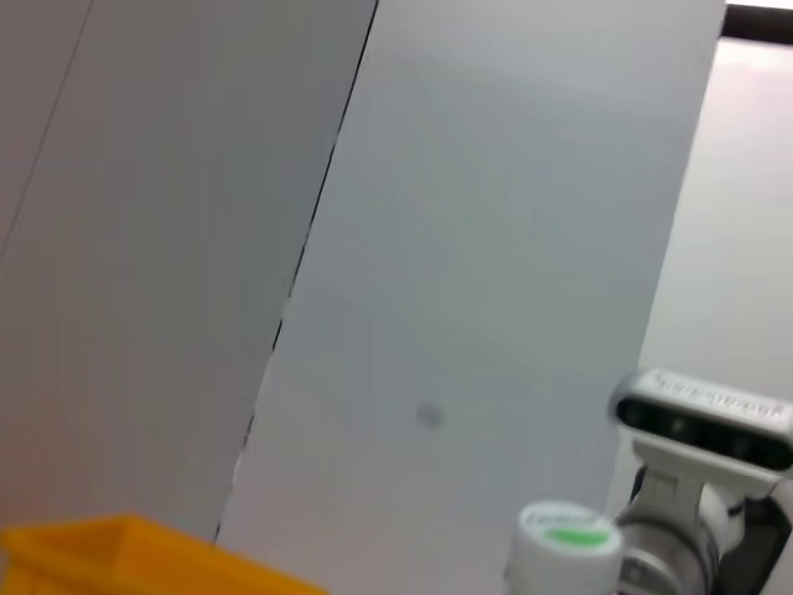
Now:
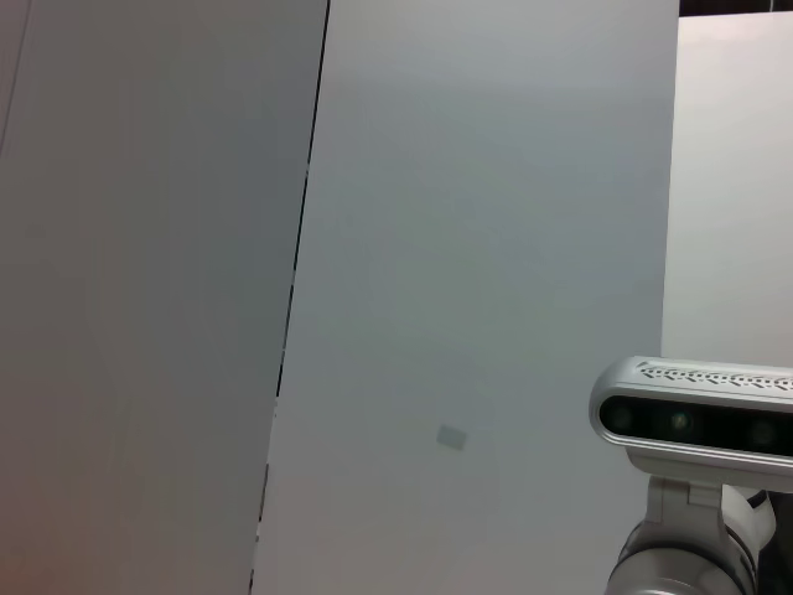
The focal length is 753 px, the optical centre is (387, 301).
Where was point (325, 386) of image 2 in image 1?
[321, 345]
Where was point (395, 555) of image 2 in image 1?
[361, 513]
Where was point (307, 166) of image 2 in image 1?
[336, 136]
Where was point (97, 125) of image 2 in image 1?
[152, 68]
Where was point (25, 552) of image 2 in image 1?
[28, 453]
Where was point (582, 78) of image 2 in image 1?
[614, 94]
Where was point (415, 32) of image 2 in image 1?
[462, 21]
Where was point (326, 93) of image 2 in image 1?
[367, 66]
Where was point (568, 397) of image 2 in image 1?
[547, 393]
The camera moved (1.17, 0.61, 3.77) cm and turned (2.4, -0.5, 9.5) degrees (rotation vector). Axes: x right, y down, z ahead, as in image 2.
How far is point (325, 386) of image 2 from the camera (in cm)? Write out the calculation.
Match in image 1: (321, 345)
Lens distortion: small
Without the rotation = (321, 345) rotated by (-2.4, 0.5, -9.5) degrees = (338, 386)
Disparity in x = 338 - 325 = 13 px
Pixels from centre = 338 - 387 = -49 px
Depth = (focal length * move right - pixels from centre * move ahead) / disparity = (753 * 1.17 - (-49) * 3.77) / 13 = (881.01 - (-184.73)) / 13 = 1065.74 / 13 = 82.0 cm
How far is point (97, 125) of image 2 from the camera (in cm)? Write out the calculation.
Match in image 1: (152, 68)
Lens distortion: small
Without the rotation = (152, 68) rotated by (-2.4, 0.5, -9.5) degrees = (130, 143)
Disparity in x = 130 - 97 = 33 px
Pixels from centre = 130 - 387 = -257 px
Depth = (focal length * move right - pixels from centre * move ahead) / disparity = (753 * 1.17 - (-257) * 3.77) / 33 = (881.01 - (-968.89)) / 33 = 1849.9 / 33 = 56.1 cm
